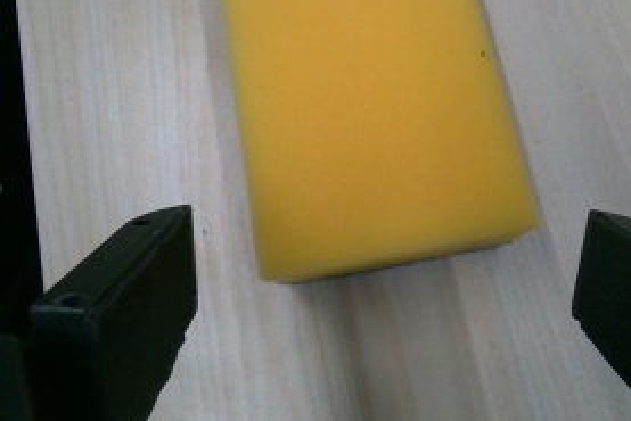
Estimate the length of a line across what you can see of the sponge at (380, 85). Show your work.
True size: about 6.8 cm
Endpoints: (238, 105), (497, 69)
Size in pixels = sqrt((497 - 238)^2 + (105 - 69)^2) = 261 px
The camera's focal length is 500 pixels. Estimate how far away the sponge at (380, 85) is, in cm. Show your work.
Depth = focal length * true size / size in pixels = 500 * 6.8 / 261 = 13.0 cm
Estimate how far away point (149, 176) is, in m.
0.164
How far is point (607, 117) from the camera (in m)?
0.157
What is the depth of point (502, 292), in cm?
14.8
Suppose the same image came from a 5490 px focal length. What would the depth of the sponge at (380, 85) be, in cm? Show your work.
Depth = focal length * true size / size in pixels = 5490 * 6.8 / 261 = 143.0 cm
